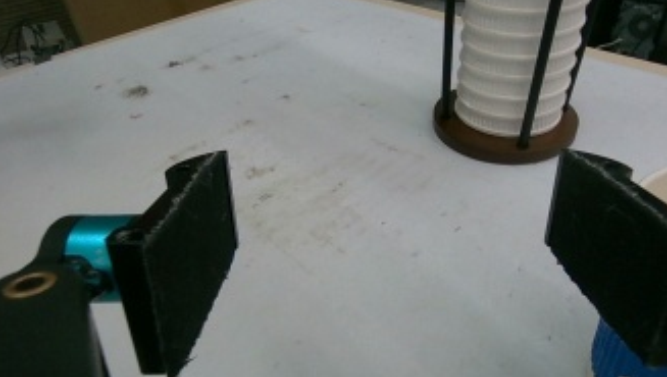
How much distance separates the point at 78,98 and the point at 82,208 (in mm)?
196

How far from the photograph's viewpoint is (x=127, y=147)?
371 mm

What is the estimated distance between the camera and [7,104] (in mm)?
461

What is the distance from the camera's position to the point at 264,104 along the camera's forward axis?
1.330 feet

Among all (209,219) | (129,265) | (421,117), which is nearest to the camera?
(129,265)

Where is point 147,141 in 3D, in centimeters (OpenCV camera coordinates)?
(-15.3, -3.9, 37.5)

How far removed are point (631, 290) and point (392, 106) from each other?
317 mm

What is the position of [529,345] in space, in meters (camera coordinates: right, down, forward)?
(0.090, 0.072, 0.196)

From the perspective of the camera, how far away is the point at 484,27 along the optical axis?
0.28 m

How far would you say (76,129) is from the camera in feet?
1.33

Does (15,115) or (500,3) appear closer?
(500,3)

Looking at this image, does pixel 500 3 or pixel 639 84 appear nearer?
pixel 500 3

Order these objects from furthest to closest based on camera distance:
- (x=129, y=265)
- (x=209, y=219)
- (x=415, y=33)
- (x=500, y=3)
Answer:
(x=415, y=33) → (x=500, y=3) → (x=209, y=219) → (x=129, y=265)

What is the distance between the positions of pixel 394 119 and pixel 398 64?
0.356 feet

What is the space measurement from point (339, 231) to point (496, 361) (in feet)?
0.38

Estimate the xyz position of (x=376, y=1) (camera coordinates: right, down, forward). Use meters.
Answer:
(0.061, -0.262, 0.623)

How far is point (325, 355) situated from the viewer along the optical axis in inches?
8.00

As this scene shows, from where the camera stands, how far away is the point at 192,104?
1.375 ft

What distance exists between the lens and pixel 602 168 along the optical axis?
8.7 cm

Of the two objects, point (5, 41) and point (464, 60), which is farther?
point (5, 41)

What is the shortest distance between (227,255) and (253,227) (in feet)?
0.57

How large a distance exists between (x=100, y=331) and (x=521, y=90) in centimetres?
28.2

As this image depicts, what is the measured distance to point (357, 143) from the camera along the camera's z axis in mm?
340
